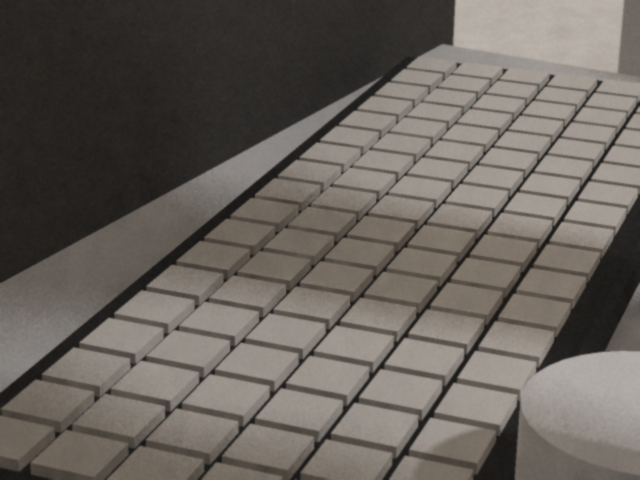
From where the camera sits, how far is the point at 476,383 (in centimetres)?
40.4

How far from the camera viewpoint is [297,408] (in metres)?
0.389

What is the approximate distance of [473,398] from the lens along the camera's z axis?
1.298 feet

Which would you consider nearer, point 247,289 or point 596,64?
point 247,289

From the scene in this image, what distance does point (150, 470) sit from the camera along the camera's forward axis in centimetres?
36.2

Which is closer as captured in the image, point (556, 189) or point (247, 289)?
point (247, 289)

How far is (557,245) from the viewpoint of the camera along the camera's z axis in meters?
0.487

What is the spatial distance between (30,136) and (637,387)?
8.67 inches

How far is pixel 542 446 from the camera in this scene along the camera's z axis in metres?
0.328

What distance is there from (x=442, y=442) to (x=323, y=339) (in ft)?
0.212

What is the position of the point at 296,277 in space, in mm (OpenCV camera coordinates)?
(-7, 11, 462)

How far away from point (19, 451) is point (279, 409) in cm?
6.2

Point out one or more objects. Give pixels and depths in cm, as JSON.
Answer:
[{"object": "keyboard", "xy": [361, 296], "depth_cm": 45.6}]

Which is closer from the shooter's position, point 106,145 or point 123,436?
point 123,436

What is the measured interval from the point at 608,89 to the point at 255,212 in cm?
18.5

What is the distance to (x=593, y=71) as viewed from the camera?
2.318ft

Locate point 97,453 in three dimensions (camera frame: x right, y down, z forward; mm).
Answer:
(-50, 48, 369)

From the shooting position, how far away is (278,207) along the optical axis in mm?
508
